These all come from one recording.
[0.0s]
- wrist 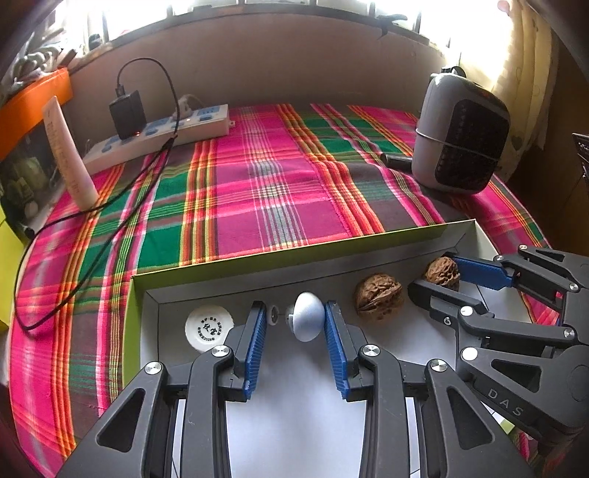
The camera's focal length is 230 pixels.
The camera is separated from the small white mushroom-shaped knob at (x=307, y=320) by 4.2in.
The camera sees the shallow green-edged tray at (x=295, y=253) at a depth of 4.6in.
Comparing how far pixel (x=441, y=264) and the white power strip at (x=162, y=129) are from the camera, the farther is the white power strip at (x=162, y=129).
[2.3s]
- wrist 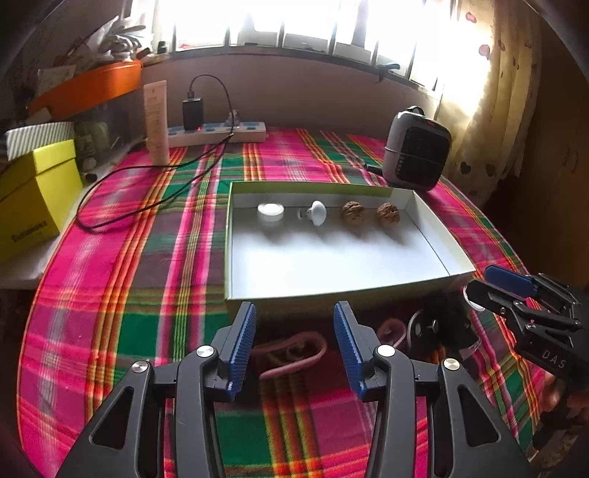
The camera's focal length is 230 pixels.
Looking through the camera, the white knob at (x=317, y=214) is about 9.1in away.
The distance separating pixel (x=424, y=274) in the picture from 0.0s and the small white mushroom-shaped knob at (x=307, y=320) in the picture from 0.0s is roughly 3.2in.
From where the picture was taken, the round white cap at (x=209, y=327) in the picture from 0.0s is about 4.1in away.
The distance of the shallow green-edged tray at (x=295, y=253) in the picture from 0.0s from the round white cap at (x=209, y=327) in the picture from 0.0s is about 2.3in.
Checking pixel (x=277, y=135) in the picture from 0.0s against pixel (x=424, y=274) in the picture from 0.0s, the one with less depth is pixel (x=424, y=274) in the picture from 0.0s.
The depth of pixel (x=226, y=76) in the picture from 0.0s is 12.6in.
